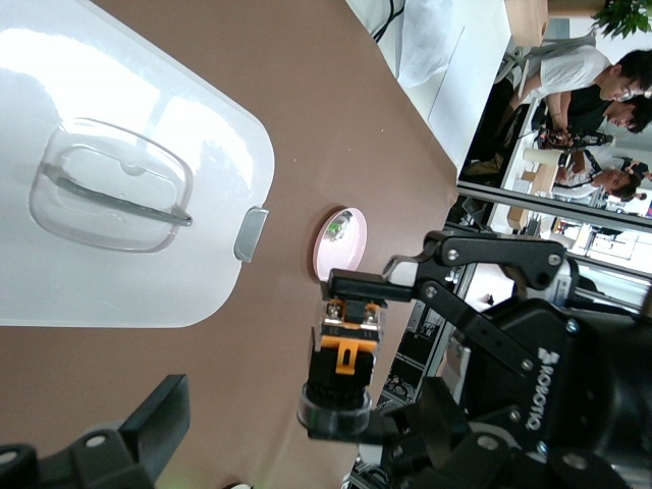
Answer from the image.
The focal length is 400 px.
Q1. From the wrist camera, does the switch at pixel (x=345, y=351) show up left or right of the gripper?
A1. Confirmed: right.

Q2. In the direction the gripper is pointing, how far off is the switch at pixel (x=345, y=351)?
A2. That'd be 14 mm.

